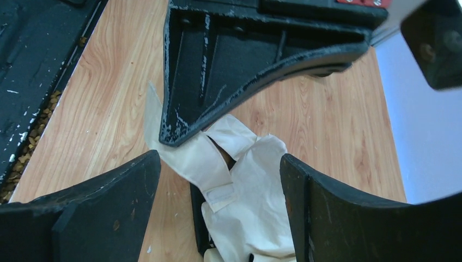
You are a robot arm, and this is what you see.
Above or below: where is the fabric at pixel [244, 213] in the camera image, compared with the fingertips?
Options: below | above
below
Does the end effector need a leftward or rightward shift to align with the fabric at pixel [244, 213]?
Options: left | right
right
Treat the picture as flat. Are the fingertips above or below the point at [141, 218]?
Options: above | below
above
